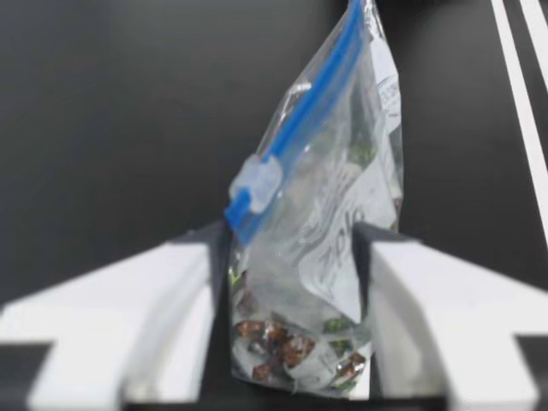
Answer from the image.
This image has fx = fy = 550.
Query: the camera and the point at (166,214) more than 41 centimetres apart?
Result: No.
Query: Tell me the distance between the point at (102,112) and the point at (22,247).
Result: 11.2 centimetres.
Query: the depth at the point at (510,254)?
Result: 32.6 centimetres.
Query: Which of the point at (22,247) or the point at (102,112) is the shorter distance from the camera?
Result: The point at (22,247).
